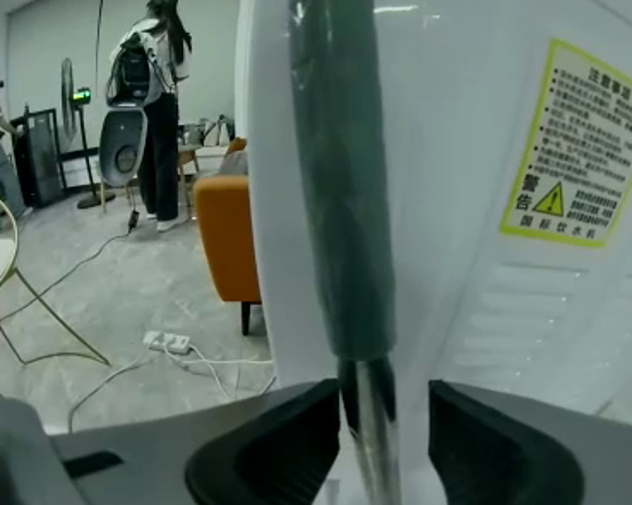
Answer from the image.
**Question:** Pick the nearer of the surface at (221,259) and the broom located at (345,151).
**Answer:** broom located at (345,151)

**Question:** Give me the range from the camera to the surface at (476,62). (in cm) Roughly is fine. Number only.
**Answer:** 6

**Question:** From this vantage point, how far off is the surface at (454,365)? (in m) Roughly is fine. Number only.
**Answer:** 0.11

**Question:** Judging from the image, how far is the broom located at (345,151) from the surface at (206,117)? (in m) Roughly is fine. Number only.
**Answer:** 3.33

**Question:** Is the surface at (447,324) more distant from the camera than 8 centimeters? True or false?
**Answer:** True

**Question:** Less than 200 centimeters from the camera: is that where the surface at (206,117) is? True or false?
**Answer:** False

